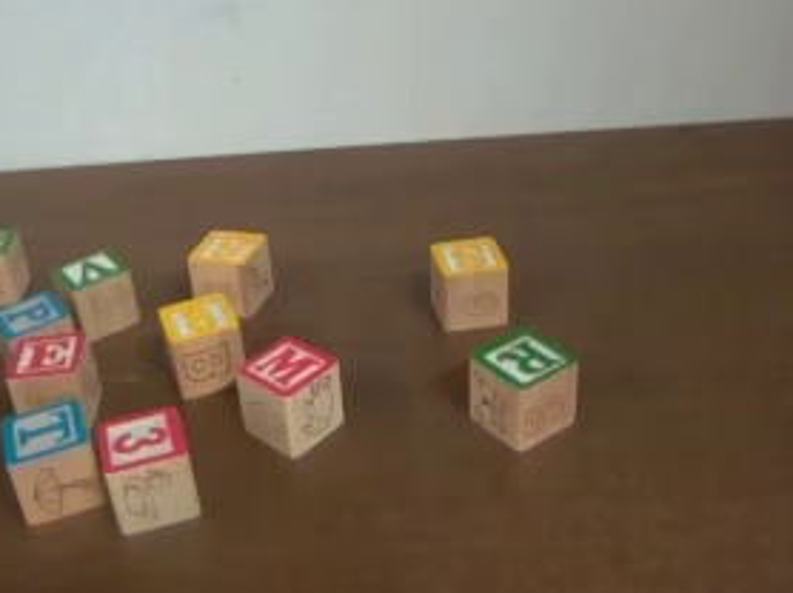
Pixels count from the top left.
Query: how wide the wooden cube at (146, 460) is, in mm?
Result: That'd be about 30 mm.
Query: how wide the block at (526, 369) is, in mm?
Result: That'd be about 39 mm.
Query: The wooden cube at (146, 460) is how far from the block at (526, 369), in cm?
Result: About 14.5 cm.
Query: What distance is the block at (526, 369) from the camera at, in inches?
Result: Roughly 13.8 in from the viewpoint.
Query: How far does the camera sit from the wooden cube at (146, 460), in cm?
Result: Maybe 32.6 cm.
